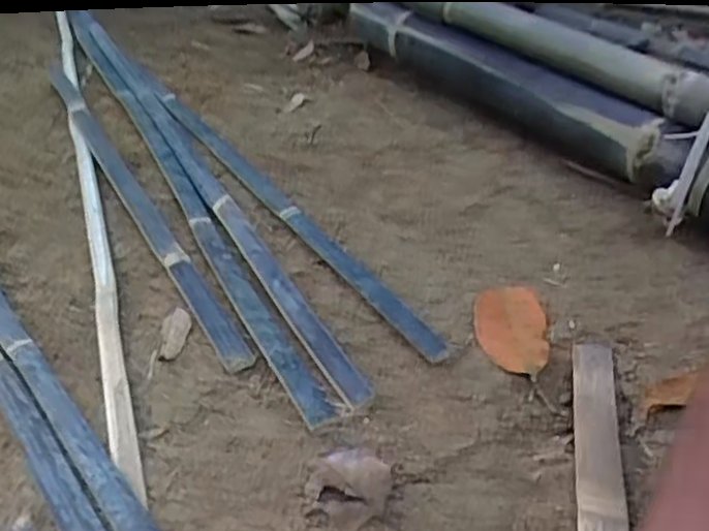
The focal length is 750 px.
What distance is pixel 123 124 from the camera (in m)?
1.24

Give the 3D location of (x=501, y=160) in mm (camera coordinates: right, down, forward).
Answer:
(198, -141, 1013)

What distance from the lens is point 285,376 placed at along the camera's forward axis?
0.70 m

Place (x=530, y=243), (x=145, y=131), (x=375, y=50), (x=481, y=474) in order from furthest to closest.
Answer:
(x=375, y=50)
(x=145, y=131)
(x=530, y=243)
(x=481, y=474)

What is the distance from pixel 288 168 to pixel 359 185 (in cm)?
12.8

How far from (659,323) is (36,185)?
896 millimetres

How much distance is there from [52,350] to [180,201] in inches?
11.15

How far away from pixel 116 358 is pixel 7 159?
0.62 metres

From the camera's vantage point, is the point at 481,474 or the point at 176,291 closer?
the point at 481,474

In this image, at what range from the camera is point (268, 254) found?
0.87 metres

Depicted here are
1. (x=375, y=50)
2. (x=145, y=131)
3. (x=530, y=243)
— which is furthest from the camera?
(x=375, y=50)

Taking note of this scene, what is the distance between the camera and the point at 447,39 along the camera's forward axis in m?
1.08

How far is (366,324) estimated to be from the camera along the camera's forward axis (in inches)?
30.32

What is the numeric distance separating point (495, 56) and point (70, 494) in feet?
2.40

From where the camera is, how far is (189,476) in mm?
628

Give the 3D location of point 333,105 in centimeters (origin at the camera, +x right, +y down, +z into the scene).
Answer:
(-3.6, -26.8, 126.5)

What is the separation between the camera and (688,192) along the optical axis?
0.74 metres

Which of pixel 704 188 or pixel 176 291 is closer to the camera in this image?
pixel 704 188

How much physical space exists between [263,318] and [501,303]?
9.51 inches

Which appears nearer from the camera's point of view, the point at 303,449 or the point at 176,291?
the point at 303,449

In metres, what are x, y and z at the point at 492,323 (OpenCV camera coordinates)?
(0.134, 0.057, 0.735)

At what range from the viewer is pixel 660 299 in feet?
2.44

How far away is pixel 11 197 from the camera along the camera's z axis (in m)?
1.11
